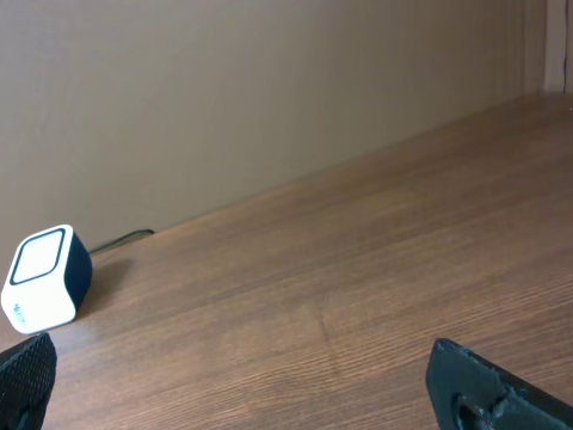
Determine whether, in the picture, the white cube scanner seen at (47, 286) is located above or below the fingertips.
above
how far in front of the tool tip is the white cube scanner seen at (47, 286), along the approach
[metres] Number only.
0.316
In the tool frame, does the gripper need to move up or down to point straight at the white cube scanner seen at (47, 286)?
down
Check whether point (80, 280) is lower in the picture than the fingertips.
no
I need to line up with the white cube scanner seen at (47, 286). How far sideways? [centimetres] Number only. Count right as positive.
-23.8
